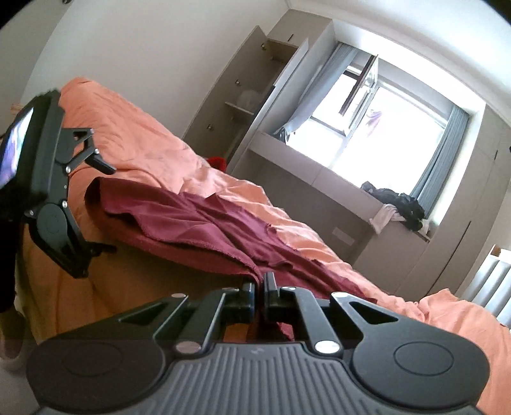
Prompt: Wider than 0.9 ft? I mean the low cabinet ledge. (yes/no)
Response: No

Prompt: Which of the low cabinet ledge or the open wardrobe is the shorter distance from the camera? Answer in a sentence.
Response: Of the low cabinet ledge and the open wardrobe, the shallower in depth is the low cabinet ledge.

